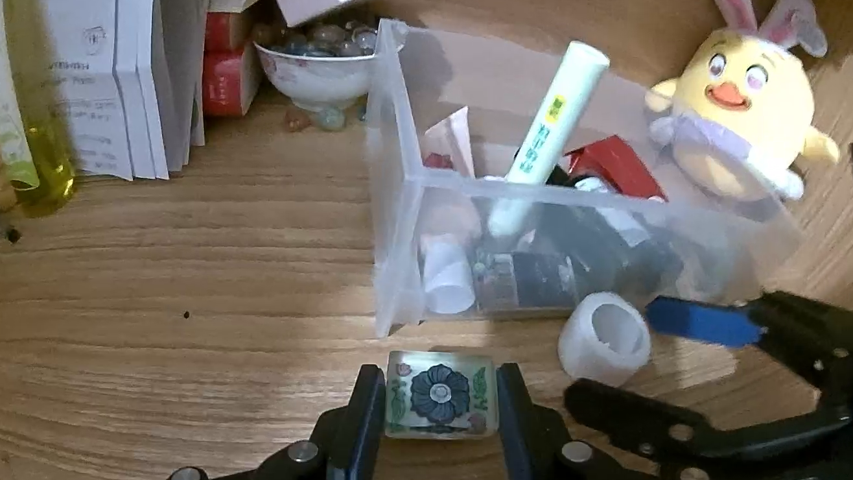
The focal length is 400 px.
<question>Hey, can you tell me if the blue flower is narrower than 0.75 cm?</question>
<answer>no</answer>
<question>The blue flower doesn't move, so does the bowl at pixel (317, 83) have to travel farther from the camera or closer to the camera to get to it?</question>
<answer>closer</answer>
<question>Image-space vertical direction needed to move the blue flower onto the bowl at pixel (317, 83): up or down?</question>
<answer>up</answer>
